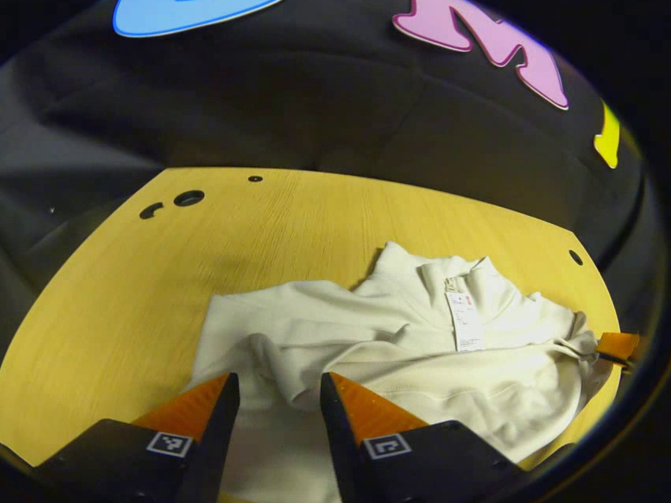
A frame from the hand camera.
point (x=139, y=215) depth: 12.2 in
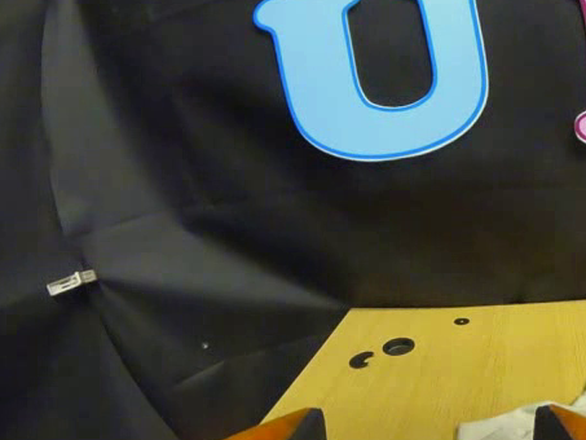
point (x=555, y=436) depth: 4.0 in
